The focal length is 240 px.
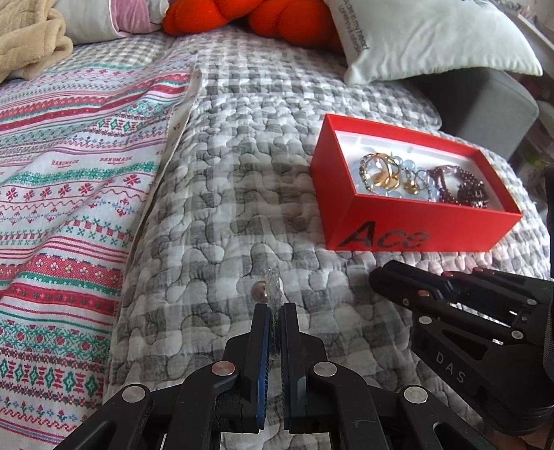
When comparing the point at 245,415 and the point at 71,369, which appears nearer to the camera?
the point at 245,415

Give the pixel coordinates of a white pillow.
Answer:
[425, 22]

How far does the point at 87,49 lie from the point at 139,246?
668 mm

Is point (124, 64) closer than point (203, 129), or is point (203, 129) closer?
point (203, 129)

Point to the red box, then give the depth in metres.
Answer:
[402, 224], 0.188 metres

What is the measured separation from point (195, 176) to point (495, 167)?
43.1 centimetres

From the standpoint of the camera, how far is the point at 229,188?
0.748 ft

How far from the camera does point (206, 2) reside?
0.496 metres

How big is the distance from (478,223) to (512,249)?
0.382 ft

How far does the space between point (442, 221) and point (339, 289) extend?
0.093 m

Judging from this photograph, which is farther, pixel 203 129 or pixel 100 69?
pixel 100 69

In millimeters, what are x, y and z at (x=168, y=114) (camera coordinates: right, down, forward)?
(-134, -137, 320)

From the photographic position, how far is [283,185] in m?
0.239

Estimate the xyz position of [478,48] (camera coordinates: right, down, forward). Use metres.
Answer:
(0.345, -0.307, 0.331)

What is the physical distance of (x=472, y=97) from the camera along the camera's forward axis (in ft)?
1.242

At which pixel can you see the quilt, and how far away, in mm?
(216,189), 227 mm

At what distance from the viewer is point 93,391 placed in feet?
0.499

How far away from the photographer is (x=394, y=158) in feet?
0.724

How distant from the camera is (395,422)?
58 mm

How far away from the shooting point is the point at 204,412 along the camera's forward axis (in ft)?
0.190

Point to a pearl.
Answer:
(259, 291)
